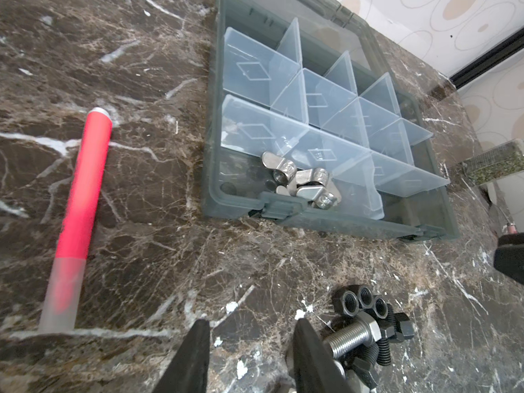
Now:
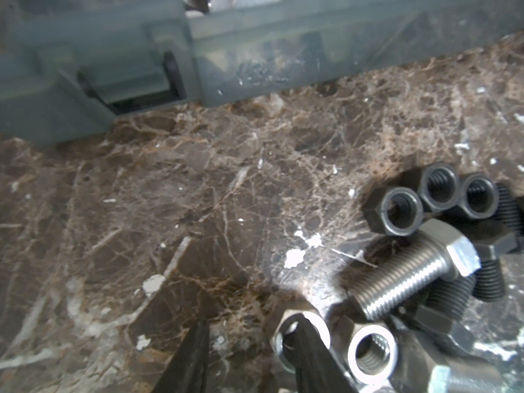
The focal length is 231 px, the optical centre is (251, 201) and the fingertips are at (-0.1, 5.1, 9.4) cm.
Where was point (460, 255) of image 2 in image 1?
[374, 330]
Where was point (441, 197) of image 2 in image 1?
[366, 302]
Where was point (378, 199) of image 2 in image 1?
[341, 294]
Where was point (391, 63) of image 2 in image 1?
[348, 233]
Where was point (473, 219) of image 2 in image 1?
[378, 317]
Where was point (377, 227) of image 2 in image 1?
[338, 309]
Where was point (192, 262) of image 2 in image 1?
[252, 300]
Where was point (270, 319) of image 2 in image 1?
[284, 347]
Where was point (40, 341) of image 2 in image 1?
[163, 323]
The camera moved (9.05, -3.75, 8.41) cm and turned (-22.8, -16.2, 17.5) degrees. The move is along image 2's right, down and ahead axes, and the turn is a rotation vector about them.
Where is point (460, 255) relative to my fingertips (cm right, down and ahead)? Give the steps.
Match in image 1: (374, 330)
Lens distortion: small, but non-square pixels can throw off triangulation
Depth by eye ≈ 9.2 cm
Right of the camera = (x − centre x) × depth / focal length = (460 − 251) × 9.2 / 231 = 8.3 cm
Down from the camera = (y − centre y) × depth / focal length = (255 − 201) × 9.2 / 231 = 2.2 cm
Offset = (right, down, depth) − fingertips = (8.3, 2.2, 9.2) − (-0.1, 5.1, 9.4) = (8.4, -2.9, -0.2) cm
Between the fingers? no
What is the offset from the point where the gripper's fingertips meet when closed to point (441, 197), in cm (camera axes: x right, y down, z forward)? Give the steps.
Match in image 1: (366, 302)
Lens distortion: small, but non-square pixels can throw off triangulation
Depth by eye ≈ 10.8 cm
Right of the camera = (x − centre x) × depth / focal length = (441 − 251) × 10.8 / 231 = 8.9 cm
Down from the camera = (y − centre y) × depth / focal length = (197 − 201) × 10.8 / 231 = -0.2 cm
Offset = (right, down, depth) − fingertips = (8.9, -0.2, 10.8) − (-0.1, 5.1, 9.4) = (9.0, -5.3, 1.4) cm
Between the fingers? no
